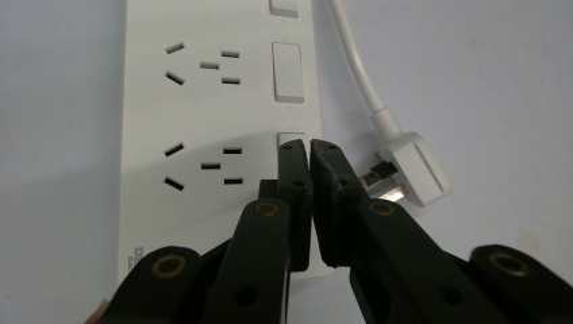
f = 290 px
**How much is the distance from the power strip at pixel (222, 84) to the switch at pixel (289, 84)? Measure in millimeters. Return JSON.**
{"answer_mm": 30}

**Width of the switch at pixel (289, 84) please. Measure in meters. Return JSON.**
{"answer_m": 0.013}

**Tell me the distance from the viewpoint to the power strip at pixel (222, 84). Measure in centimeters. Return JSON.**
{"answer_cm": 12.6}

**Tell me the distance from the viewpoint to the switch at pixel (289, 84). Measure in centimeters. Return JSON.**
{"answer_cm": 13.4}

